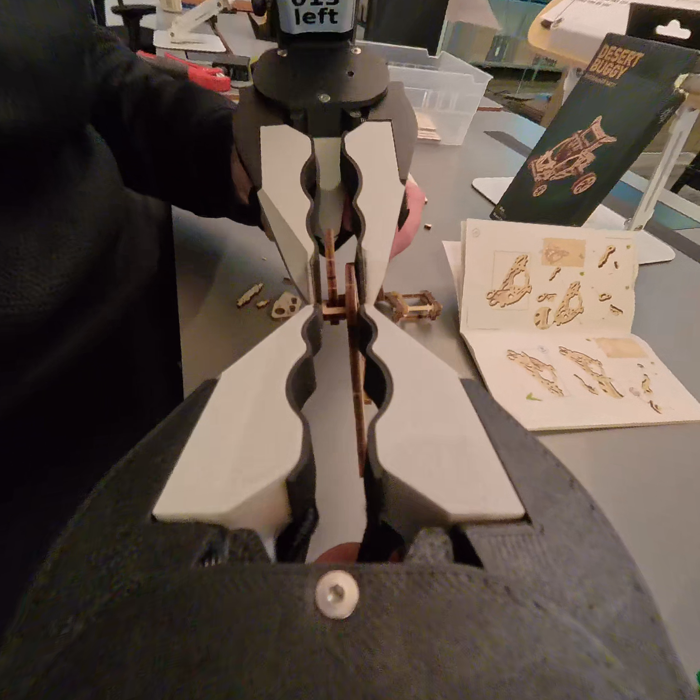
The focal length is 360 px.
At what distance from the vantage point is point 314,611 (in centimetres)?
4.8

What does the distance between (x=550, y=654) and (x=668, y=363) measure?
355 millimetres

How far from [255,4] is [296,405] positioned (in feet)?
4.68

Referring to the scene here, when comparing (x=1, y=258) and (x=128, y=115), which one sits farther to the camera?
(x=128, y=115)

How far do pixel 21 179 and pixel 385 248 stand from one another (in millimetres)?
179

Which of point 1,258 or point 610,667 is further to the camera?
point 1,258

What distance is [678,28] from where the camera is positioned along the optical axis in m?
0.29

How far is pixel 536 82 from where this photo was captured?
4.63m

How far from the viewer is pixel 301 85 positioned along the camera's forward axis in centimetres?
18.5

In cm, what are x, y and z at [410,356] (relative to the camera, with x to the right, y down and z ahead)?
(1.7, 0.2, 10.3)

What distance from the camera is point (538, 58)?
4.64m

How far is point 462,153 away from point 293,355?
640mm

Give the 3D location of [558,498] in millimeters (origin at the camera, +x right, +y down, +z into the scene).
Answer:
(38, 27, 68)

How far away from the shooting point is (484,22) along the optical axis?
30.71 inches

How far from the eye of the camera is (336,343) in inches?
10.70

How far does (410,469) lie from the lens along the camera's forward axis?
72mm

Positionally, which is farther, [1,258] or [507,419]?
[1,258]

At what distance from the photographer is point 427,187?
494mm

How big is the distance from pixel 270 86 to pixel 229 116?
4.33 inches

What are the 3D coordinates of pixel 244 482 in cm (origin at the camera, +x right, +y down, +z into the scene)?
(-2.0, 2.5, 6.8)

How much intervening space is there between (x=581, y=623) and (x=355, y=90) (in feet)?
0.72

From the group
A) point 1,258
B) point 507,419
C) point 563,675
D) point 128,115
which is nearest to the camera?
point 563,675

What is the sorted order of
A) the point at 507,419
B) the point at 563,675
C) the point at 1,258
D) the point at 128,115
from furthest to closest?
1. the point at 128,115
2. the point at 1,258
3. the point at 507,419
4. the point at 563,675
